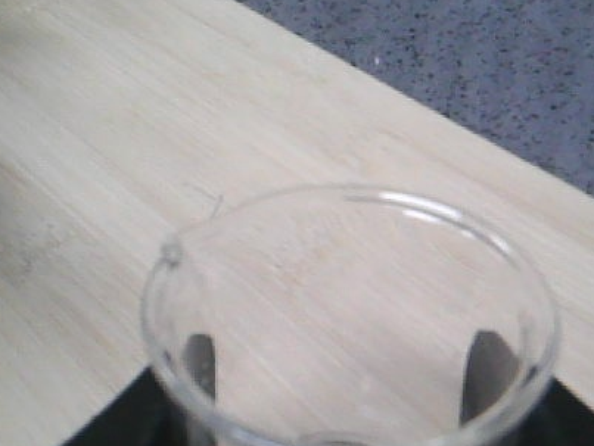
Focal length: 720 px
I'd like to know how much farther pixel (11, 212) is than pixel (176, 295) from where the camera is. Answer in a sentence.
The depth of pixel (11, 212) exceeds that of pixel (176, 295) by 10.0 centimetres.
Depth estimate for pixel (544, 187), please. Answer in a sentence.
The depth of pixel (544, 187) is 18.6 centimetres.
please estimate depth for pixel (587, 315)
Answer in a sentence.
The range from the camera to pixel (587, 315) is 15.9 centimetres.
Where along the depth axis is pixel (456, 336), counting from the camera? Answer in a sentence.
In this image, the depth of pixel (456, 336) is roughly 10.1 centimetres.
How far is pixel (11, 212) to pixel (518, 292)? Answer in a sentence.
The segment joining pixel (11, 212) and pixel (518, 292) has a length of 13.6 centimetres.
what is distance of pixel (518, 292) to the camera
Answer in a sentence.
Pixel (518, 292) is at a depth of 9.2 centimetres.
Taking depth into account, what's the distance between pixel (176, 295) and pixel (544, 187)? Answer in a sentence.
From pixel (176, 295) to pixel (544, 187) it is 12.9 centimetres.
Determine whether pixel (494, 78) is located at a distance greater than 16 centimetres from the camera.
yes
